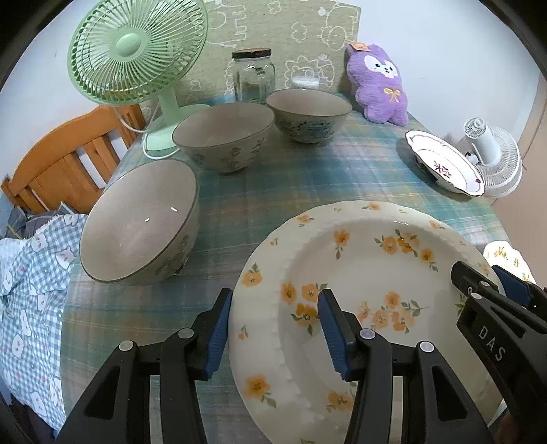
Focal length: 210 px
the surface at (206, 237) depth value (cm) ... 21.0
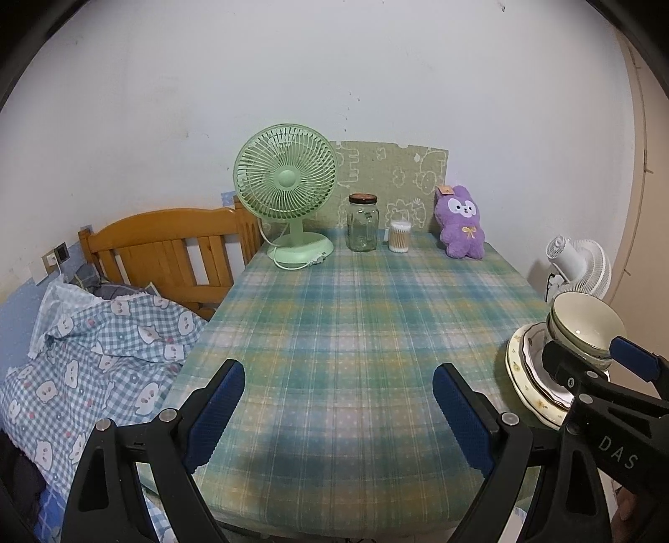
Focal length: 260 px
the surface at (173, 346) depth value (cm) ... 64.0
